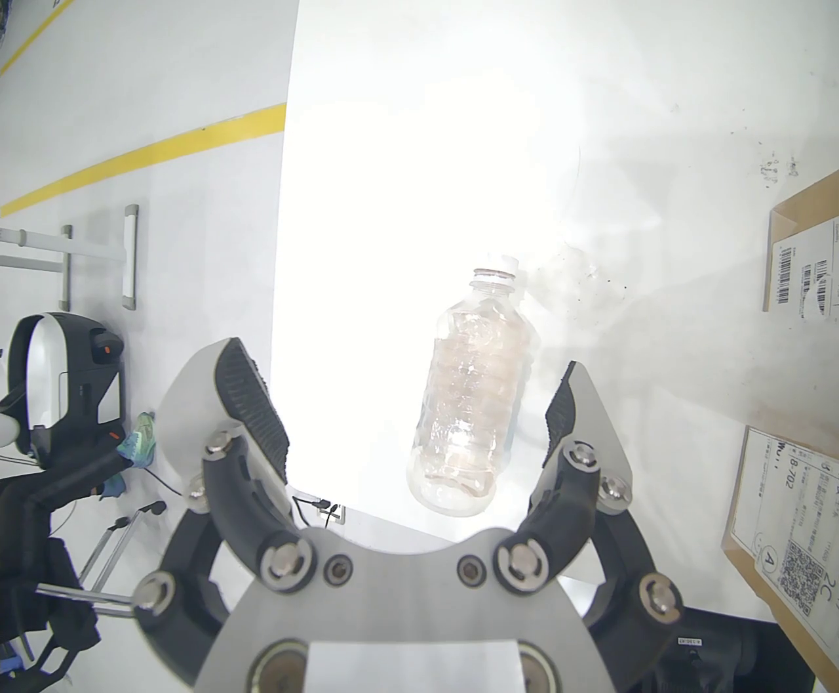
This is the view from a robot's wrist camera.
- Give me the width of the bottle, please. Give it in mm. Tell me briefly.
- 61 millimetres
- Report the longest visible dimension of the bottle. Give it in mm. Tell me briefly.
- It's 182 millimetres long.
